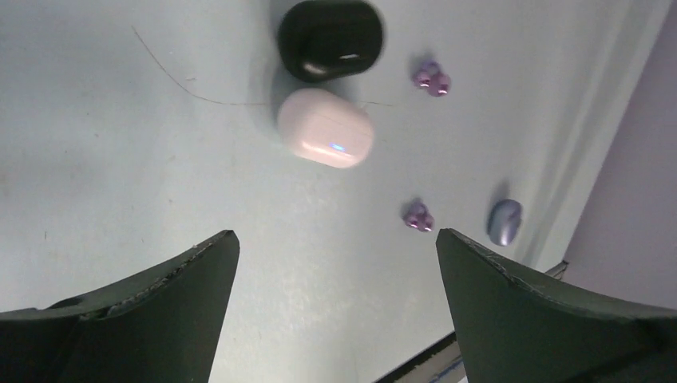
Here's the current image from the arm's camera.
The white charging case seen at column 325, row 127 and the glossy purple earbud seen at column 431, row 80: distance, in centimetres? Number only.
12
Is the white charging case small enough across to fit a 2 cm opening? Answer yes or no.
no
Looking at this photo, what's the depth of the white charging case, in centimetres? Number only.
19
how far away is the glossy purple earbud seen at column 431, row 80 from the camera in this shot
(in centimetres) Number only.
26
